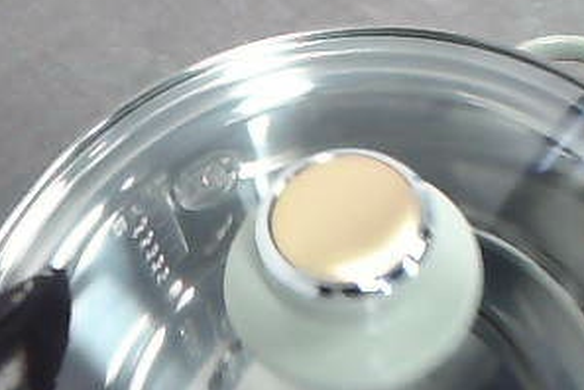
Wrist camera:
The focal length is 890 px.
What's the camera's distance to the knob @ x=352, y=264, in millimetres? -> The knob @ x=352, y=264 appears at a camera distance of 223 mm.
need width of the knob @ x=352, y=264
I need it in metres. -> The span of the knob @ x=352, y=264 from edge to edge is 0.063 m.
